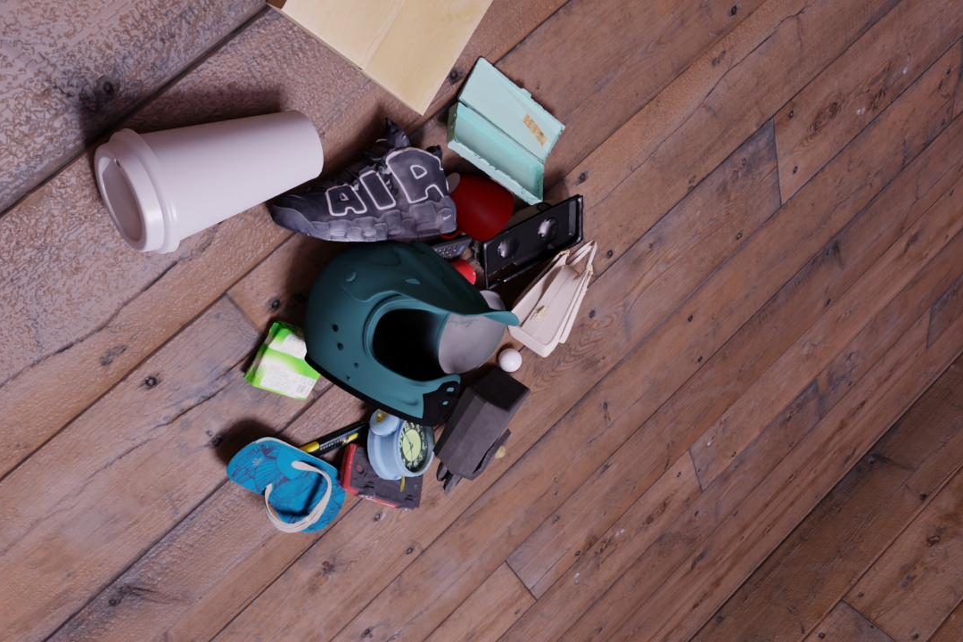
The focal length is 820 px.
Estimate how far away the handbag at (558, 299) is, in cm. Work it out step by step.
Edge pixels: (593, 241), (536, 354)
Real span across the line of sight ~ 20.6 cm
Apparent span = sqrt((593 - 536)**2 + (354 - 241)**2) = 127 px
Distance from the camera = focal length * real span / apparent span = 820 * 20.6 / 127 = 133.0 cm
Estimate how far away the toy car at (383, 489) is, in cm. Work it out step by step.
Edge pixels: (340, 465), (422, 489)
Real span across the line of sight ~ 13.9 cm
Apparent span = sqrt((422 - 340)**2 + (489 - 465)**2) = 85 px
Distance from the camera = focal length * real span / apparent span = 820 * 13.9 / 85 = 134.1 cm
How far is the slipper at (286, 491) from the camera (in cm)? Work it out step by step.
Edge pixels: (251, 441), (329, 523)
Real span across the line of sight ~ 16.9 cm
Apparent span = sqrt((329 - 251)**2 + (523 - 441)**2) = 113 px
Distance from the camera = focal length * real span / apparent span = 820 * 16.9 / 113 = 122.6 cm
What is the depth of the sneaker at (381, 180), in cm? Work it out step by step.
Edge pixels: (269, 213), (454, 201)
Real span across the line of sight ~ 23.4 cm
Apparent span = sqrt((454 - 269)**2 + (213 - 201)**2) = 185 px
Distance from the camera = focal length * real span / apparent span = 820 * 23.4 / 185 = 103.7 cm
